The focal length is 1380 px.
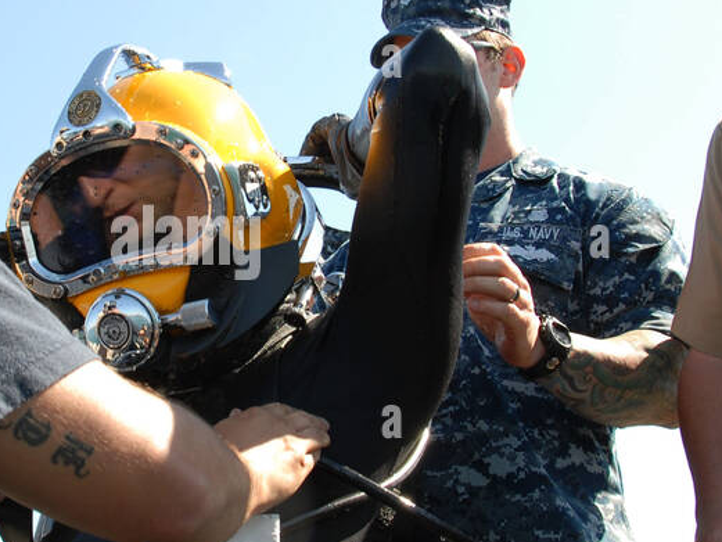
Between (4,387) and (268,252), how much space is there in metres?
0.99

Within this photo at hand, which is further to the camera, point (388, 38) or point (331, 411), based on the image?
point (388, 38)

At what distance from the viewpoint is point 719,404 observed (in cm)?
293

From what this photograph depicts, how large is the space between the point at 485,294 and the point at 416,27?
3.68ft

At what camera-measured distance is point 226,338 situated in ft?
7.66

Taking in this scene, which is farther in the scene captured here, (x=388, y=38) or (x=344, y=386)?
(x=388, y=38)

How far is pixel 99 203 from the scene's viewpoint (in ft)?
7.98

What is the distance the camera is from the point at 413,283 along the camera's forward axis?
87.4 inches

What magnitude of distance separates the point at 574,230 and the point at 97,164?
1252 millimetres

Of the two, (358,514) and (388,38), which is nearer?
(358,514)

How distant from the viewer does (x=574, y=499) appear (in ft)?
9.76

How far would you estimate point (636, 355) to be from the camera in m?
2.89

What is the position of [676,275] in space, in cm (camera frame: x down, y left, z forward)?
(1, -71, 322)

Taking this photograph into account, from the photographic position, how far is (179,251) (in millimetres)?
2317

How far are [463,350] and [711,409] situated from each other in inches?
21.4

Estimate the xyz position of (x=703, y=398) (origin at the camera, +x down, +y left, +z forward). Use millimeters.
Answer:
(265, -701, 2955)

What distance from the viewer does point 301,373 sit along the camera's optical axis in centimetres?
233

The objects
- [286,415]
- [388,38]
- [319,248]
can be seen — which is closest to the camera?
[286,415]

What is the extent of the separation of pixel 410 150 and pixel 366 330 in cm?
30

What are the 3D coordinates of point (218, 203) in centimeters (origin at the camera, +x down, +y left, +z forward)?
(-12, 24, 233)

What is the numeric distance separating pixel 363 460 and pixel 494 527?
75 cm

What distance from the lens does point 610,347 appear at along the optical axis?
9.36 ft

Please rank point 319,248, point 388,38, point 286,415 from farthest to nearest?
point 388,38, point 319,248, point 286,415
